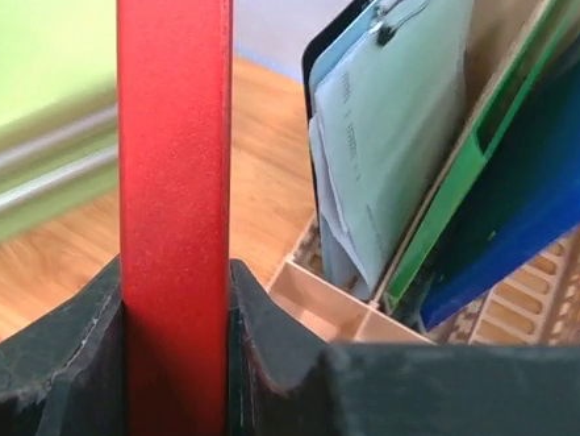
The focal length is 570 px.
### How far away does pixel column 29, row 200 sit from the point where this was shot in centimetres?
53

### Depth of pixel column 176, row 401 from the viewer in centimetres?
10

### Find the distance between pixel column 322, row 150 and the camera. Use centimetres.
36

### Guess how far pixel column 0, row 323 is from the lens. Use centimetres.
54

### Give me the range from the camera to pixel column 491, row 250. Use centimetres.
36

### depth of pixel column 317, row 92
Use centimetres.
32

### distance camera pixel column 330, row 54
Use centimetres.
32

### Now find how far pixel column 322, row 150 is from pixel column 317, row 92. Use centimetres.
5

